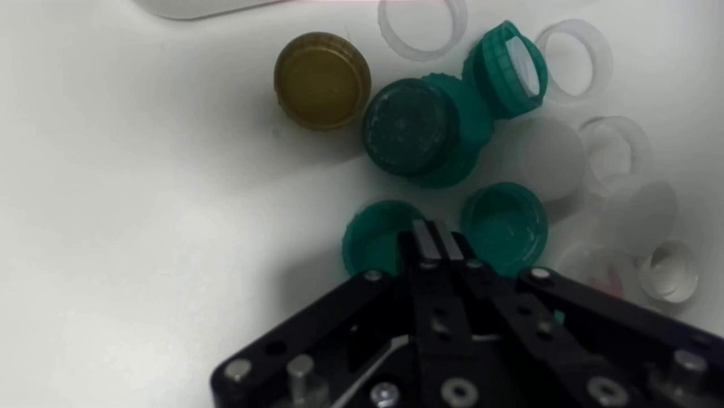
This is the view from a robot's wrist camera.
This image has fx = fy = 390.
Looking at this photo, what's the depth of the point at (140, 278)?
Approx. 150 mm.
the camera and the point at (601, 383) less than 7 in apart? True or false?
True.
